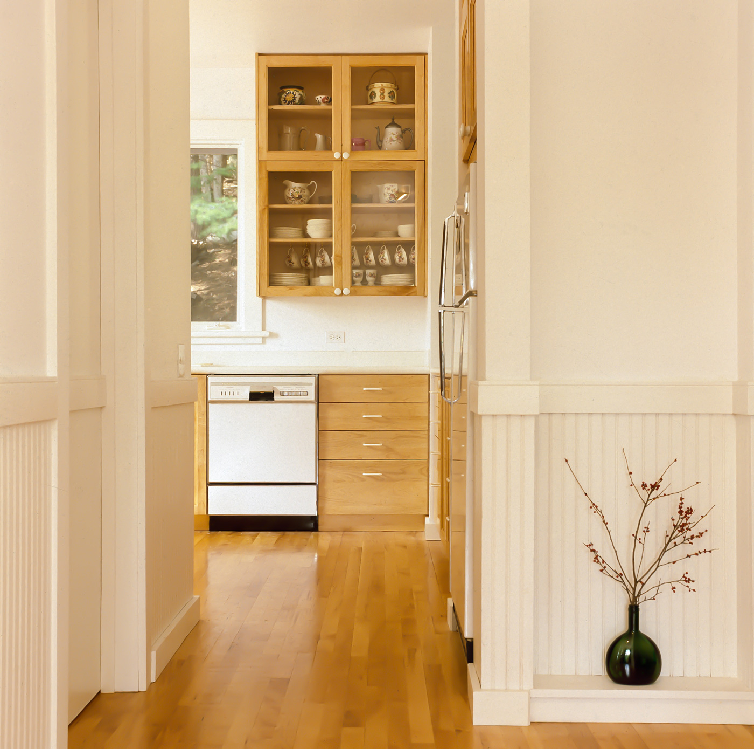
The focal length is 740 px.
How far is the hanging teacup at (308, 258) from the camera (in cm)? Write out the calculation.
Edges: (305, 246), (312, 268)
Actual size ≈ 14.3 cm
Size in pixels = √((312 − 305)² + (268 − 246)²) = 23 px
Distance = focal length × actual size / size in pixels = 740 × 14.3 / 23 = 460.1 cm
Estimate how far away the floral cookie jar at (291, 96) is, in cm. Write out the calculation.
Edges: (278, 95), (304, 95)
Actual size ≈ 15.8 cm
Size in pixels = 304 − 278 = 26 px
Distance = focal length × actual size / size in pixels = 740 × 15.8 / 26 = 449.7 cm
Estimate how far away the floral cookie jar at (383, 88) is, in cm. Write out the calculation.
Edges: (381, 68), (381, 102)
Actual size ≈ 20.2 cm
Size in pixels = 102 − 68 = 34 px
Distance = focal length × actual size / size in pixels = 740 × 20.2 / 34 = 439.6 cm
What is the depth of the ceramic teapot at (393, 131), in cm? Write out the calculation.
Edges: (376, 133), (412, 133)
Actual size ≈ 21.0 cm
Size in pixels = 412 − 376 = 36 px
Distance = focal length × actual size / size in pixels = 740 × 21.0 / 36 = 431.7 cm
